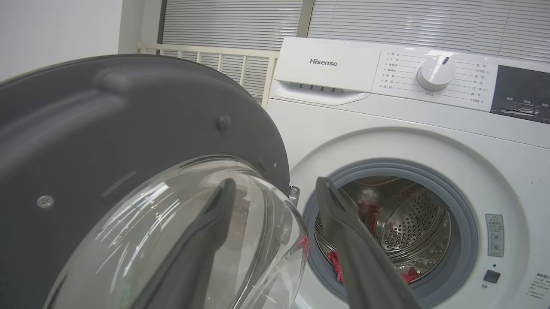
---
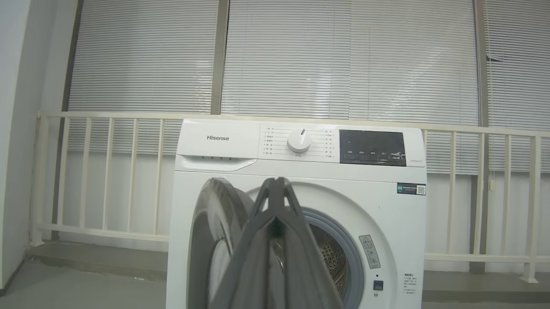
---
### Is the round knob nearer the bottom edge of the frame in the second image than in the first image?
yes

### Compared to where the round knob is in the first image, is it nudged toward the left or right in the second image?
left

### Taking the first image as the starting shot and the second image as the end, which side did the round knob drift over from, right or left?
right

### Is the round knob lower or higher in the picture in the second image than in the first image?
lower

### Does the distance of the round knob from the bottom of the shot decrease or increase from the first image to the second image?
decrease

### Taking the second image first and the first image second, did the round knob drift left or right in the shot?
right

